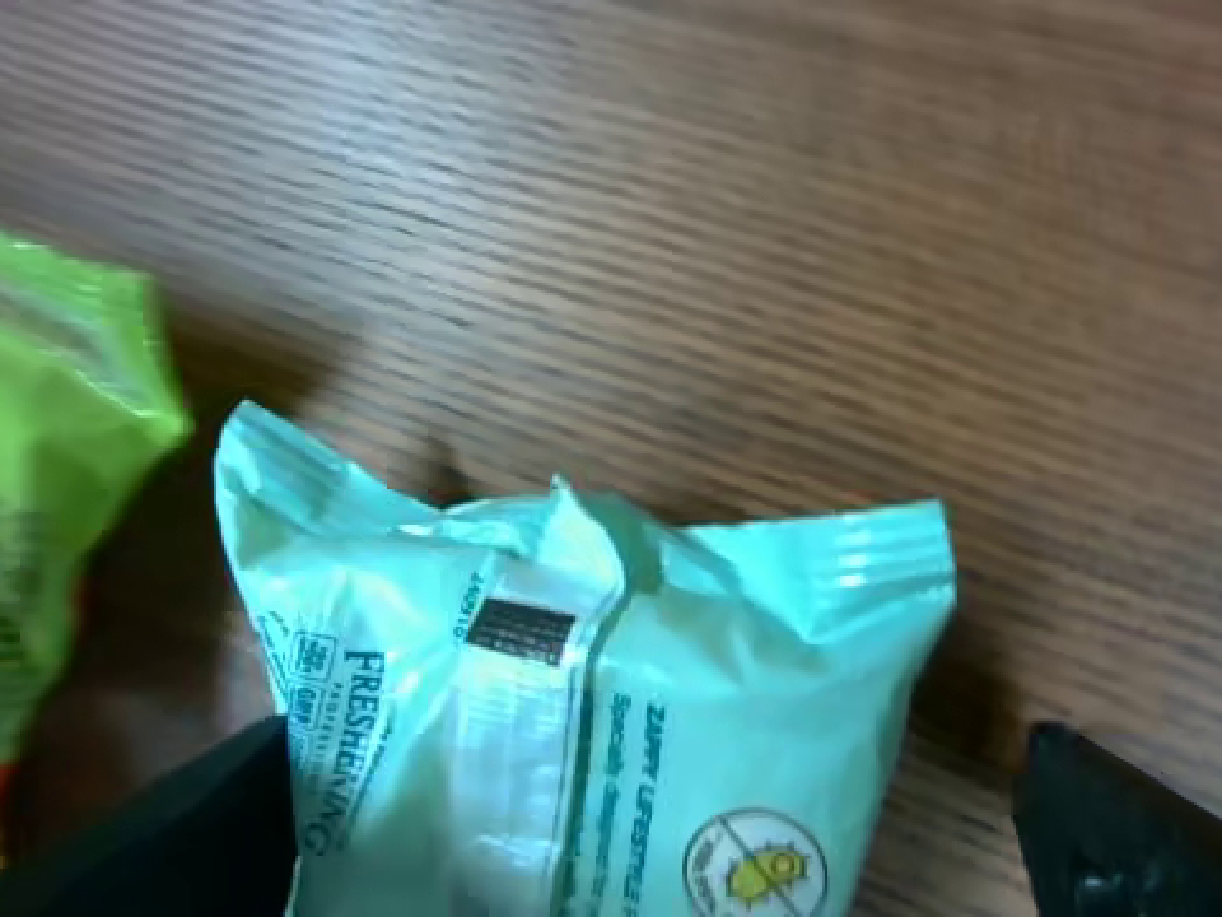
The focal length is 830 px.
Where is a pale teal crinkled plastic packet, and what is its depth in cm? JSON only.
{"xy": [589, 689], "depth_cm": 7.3}
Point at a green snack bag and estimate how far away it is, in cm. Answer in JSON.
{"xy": [24, 416], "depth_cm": 10.2}
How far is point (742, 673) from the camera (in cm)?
7.3
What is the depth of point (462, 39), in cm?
10.6
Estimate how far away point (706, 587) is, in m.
0.079
